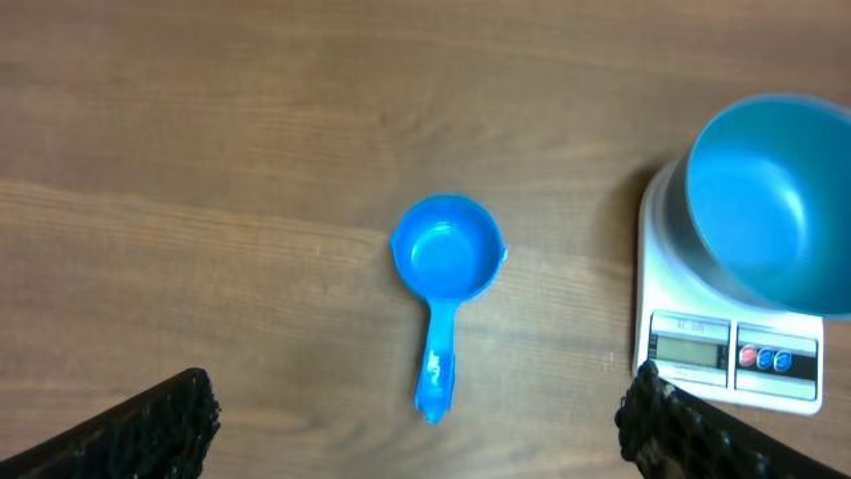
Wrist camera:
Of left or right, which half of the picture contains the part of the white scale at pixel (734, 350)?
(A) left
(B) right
(B) right
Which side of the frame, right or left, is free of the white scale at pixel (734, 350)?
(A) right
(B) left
(B) left
